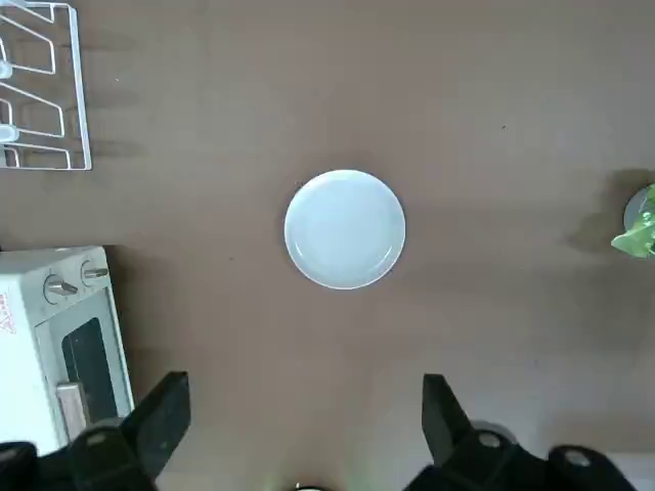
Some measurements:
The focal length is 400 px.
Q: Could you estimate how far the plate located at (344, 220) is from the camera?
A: About 612 mm.
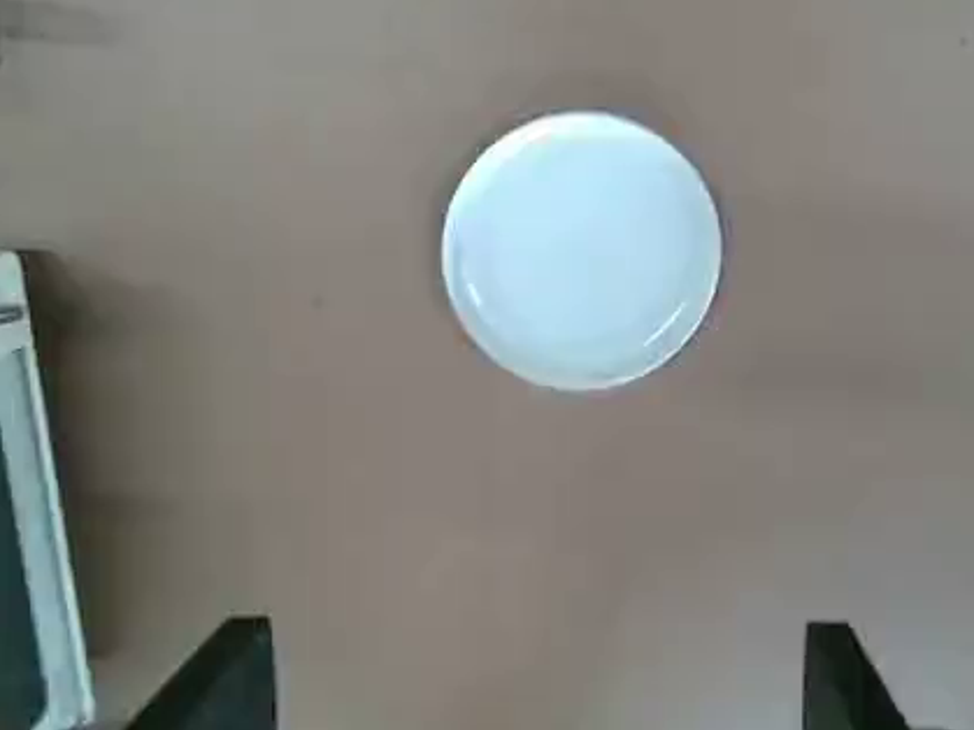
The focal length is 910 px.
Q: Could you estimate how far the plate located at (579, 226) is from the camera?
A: About 604 mm.
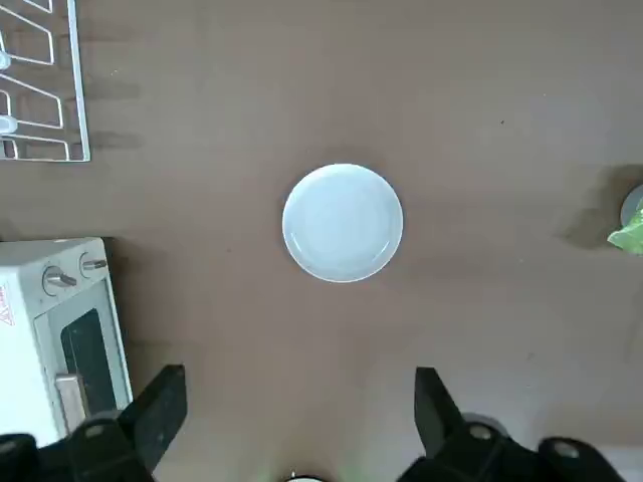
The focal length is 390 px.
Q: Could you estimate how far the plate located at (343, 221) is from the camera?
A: About 606 mm.
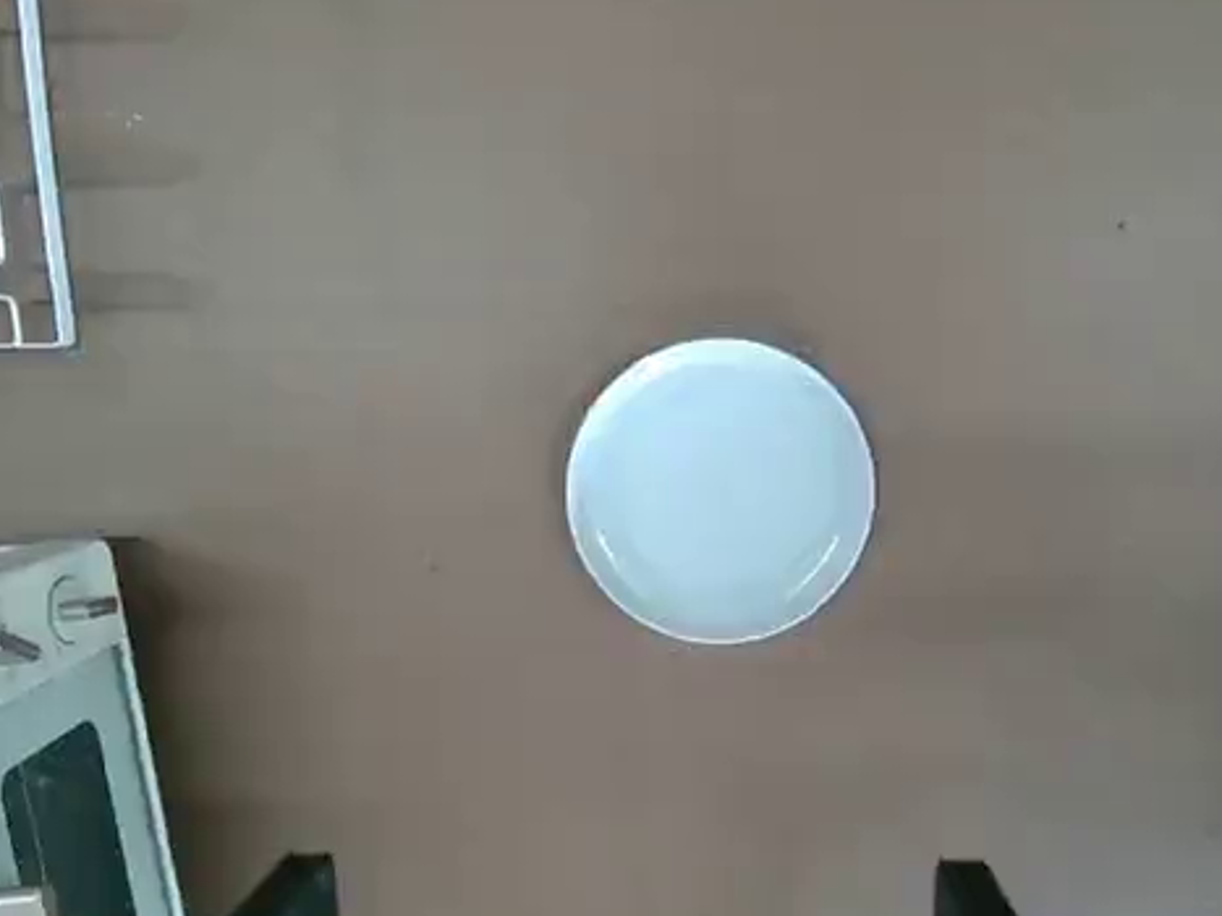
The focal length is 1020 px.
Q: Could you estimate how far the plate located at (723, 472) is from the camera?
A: About 615 mm.
